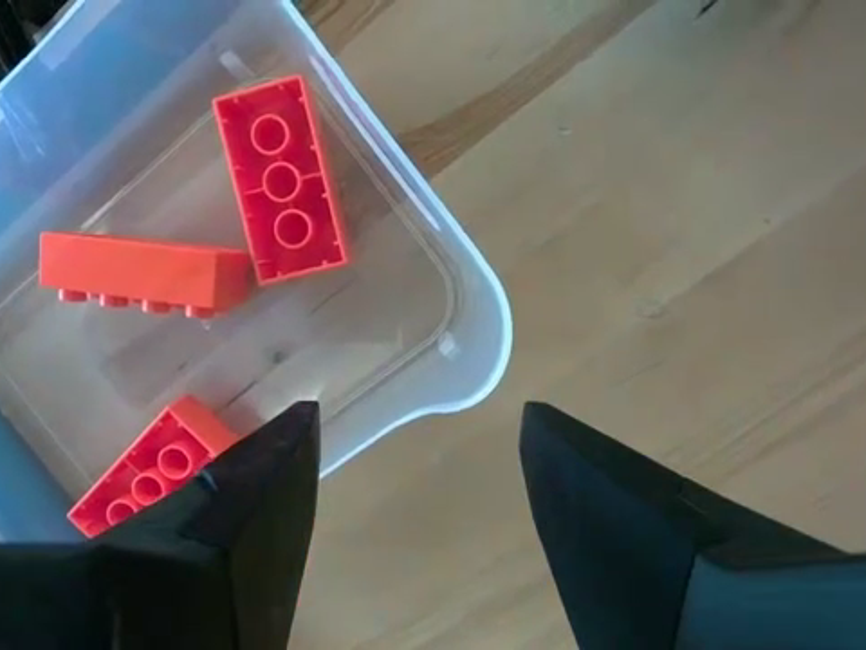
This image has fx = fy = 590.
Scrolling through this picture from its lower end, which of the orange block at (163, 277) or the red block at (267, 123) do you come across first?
the orange block
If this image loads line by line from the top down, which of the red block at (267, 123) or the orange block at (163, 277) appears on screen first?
the red block
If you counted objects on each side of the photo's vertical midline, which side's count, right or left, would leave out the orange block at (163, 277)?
right
